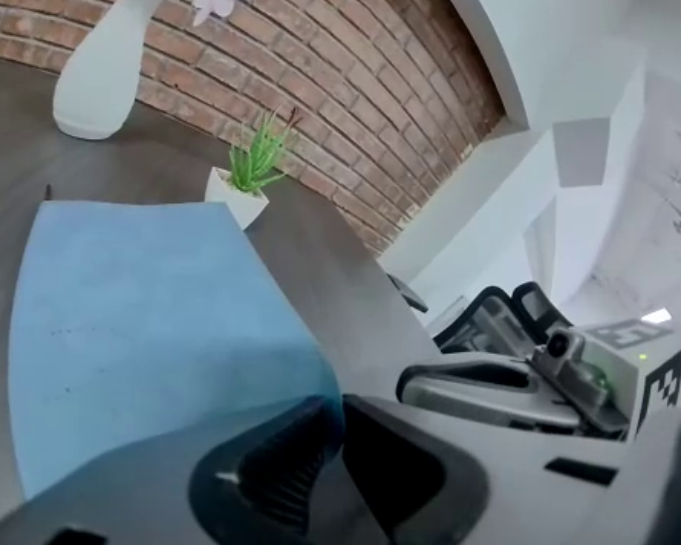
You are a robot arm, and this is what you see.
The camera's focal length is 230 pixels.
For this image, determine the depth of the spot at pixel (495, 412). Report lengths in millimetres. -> ~92 millimetres
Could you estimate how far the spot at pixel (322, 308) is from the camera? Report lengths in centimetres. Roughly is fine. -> ~24 centimetres
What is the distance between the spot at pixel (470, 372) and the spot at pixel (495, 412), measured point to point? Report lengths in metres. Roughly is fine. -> ~0.04 metres
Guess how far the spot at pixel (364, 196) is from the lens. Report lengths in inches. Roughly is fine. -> ~29 inches
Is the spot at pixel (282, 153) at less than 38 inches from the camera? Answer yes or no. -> yes
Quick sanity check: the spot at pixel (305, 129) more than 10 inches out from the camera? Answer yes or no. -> yes
